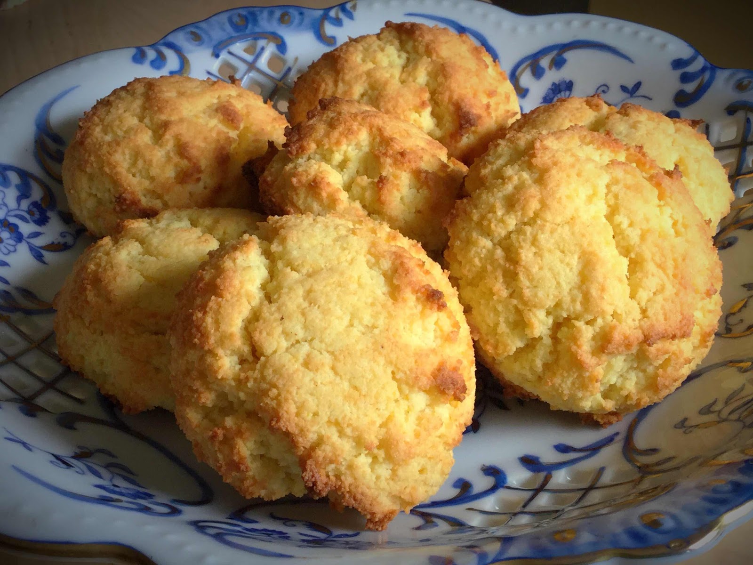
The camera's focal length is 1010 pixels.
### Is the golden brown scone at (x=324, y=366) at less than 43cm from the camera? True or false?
true

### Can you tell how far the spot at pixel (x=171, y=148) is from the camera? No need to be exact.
Roughly 28cm from the viewpoint.

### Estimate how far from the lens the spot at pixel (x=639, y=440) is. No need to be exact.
26cm or so.

